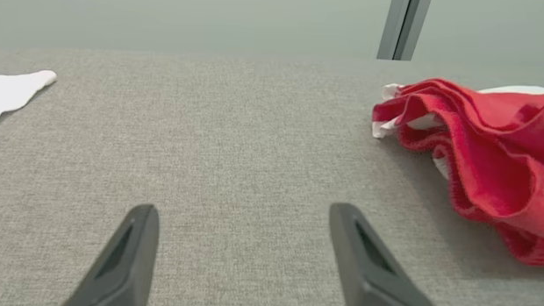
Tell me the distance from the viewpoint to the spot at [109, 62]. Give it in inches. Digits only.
14.6
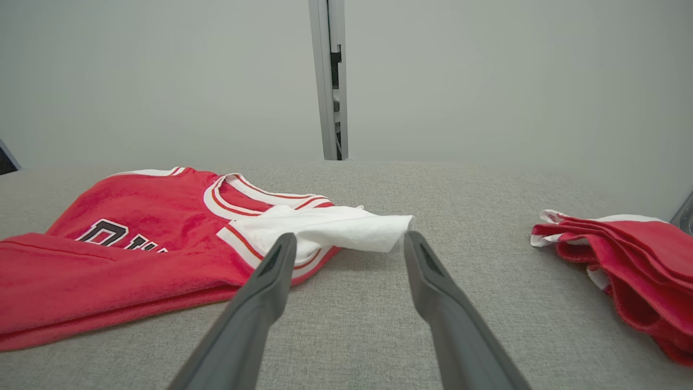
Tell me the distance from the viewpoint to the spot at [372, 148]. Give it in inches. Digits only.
27.2
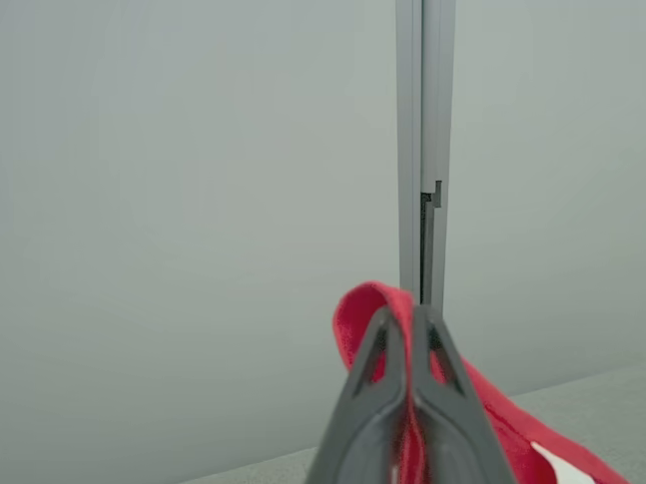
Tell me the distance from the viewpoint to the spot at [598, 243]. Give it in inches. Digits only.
25.9
